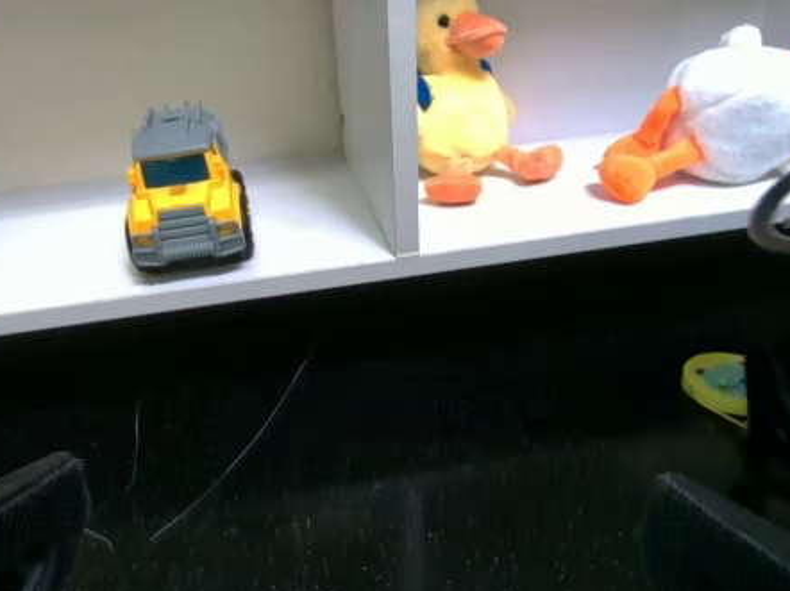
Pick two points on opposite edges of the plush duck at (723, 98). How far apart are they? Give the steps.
Real size ≈ 7.7 cm
Edge pixels: (699, 56), (767, 174)
Apparent size = √((767 - 699)² + (174 - 56)²) = 136 px
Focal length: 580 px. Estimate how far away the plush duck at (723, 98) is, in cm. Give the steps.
Distance from the camera = focal length · real size / apparent size = 580 · 7.7 / 136 = 32.8 cm
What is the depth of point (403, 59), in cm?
25.1
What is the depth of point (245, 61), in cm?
42.1
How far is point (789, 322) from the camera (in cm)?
38.7
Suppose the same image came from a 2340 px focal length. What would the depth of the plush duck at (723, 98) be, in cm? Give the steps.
Distance from the camera = focal length · real size / apparent size = 2340 · 7.7 / 136 = 132.5 cm
